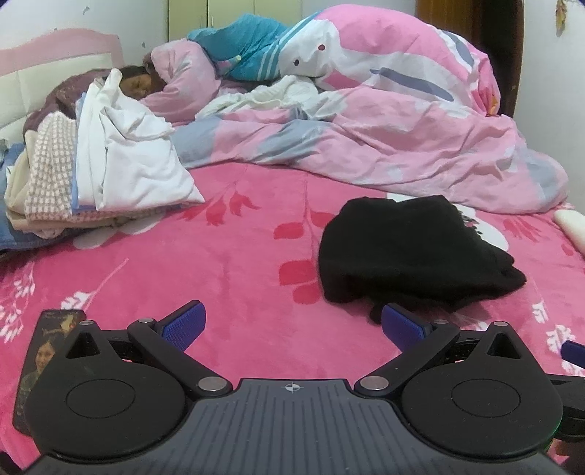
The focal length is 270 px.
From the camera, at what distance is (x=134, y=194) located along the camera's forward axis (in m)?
0.362

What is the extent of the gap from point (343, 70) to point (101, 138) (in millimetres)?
645

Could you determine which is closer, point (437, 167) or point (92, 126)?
point (92, 126)

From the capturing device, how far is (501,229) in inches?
17.05

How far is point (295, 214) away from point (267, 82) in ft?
1.876

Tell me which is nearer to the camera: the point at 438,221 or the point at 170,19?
the point at 438,221

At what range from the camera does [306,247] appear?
371 mm

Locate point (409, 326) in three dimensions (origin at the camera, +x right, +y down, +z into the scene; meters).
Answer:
(0.050, 0.037, 0.108)

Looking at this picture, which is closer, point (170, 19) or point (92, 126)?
point (92, 126)

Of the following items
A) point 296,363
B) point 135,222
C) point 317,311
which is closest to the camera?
point 296,363

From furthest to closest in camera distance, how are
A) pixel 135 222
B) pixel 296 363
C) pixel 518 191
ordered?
pixel 518 191
pixel 135 222
pixel 296 363

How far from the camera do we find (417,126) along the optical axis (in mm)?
546

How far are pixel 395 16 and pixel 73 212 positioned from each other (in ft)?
3.137

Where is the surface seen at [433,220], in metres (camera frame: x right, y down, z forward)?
(0.174, -0.024, 0.310)

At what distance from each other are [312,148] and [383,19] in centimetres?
52.1

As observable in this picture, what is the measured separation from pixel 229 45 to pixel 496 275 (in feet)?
3.014

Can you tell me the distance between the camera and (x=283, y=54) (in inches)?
26.72

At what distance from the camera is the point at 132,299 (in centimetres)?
27.3

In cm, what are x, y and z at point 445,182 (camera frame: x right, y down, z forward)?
(31.5, -12.0, 50.0)

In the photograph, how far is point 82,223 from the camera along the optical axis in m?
0.341

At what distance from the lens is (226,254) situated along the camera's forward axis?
35.2cm

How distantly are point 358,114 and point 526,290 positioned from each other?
51.2cm

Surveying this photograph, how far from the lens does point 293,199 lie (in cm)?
48.0
